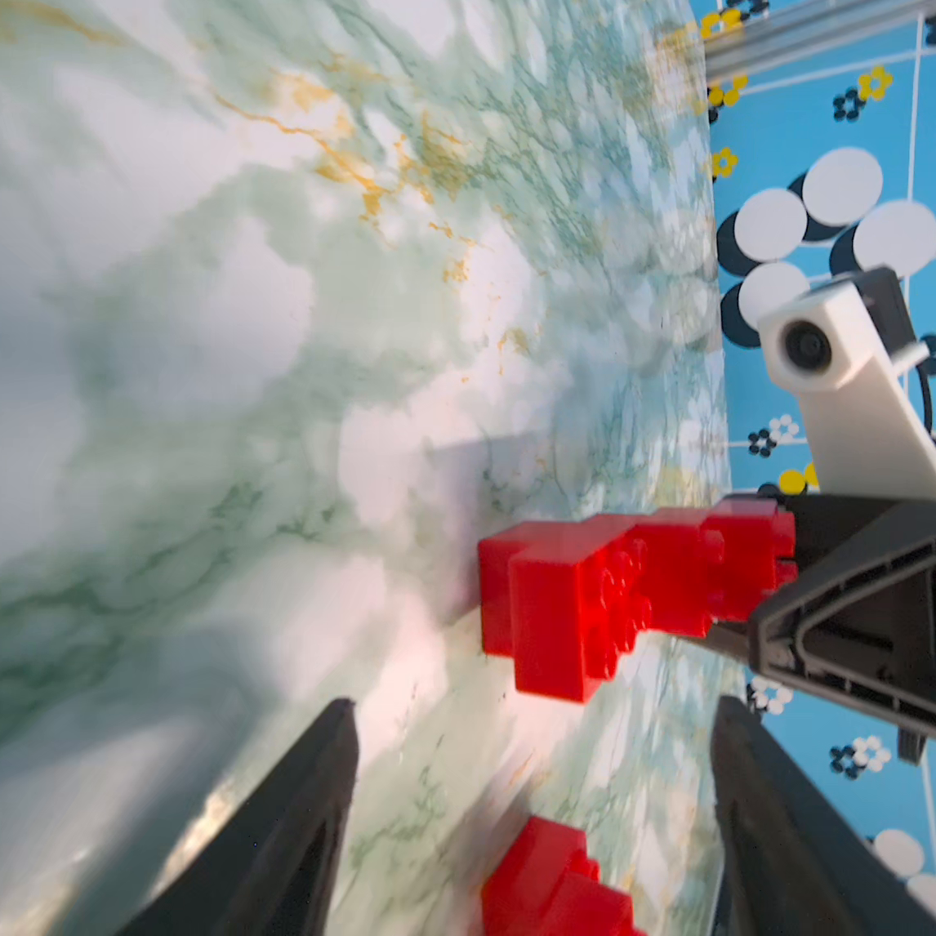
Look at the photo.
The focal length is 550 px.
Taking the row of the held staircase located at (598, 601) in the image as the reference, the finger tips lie below it.
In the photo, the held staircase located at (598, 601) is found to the right of the gripper.
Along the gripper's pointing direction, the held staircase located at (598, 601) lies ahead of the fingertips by 4.0 centimetres.
